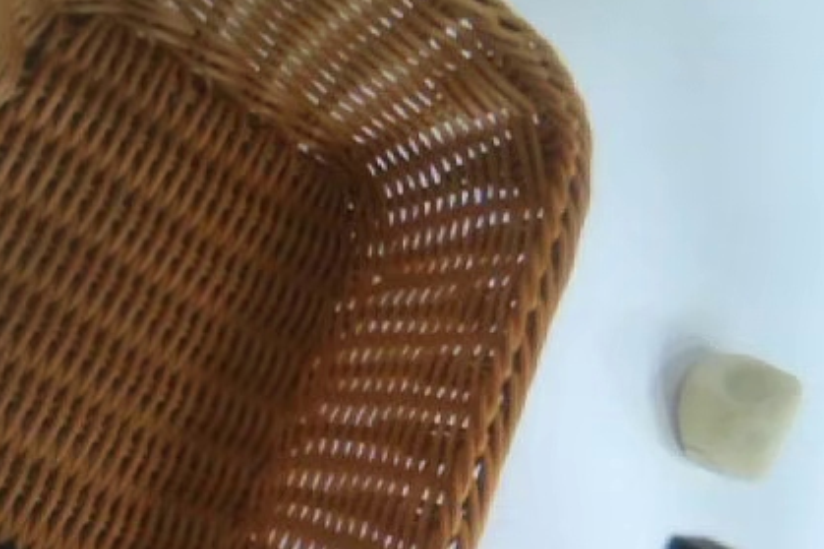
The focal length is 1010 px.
Estimate depth: the pastry. Use a full sentence. The pastry sits 48.2 centimetres from the camera.
What does the pastry measure across? Use a full sentence. The pastry is approximately 5.4 centimetres in width.
